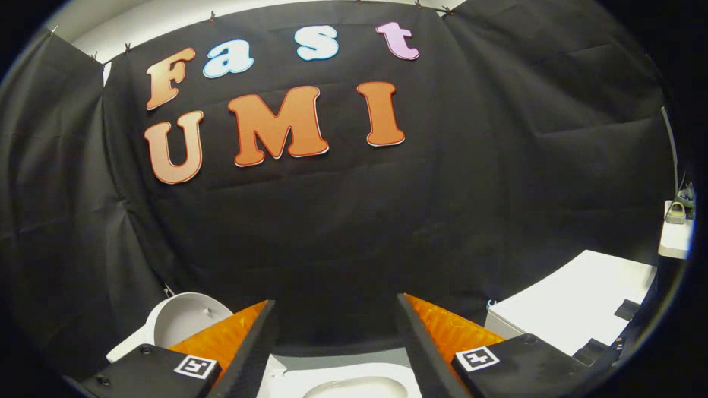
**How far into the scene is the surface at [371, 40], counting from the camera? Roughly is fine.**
1032mm, roughly.

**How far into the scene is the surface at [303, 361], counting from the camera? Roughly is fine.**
1063mm, roughly.

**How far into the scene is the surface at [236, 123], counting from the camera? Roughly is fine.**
931mm, roughly.

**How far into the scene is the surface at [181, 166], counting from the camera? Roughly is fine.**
908mm, roughly.

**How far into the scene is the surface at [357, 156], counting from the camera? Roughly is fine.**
1026mm, roughly.

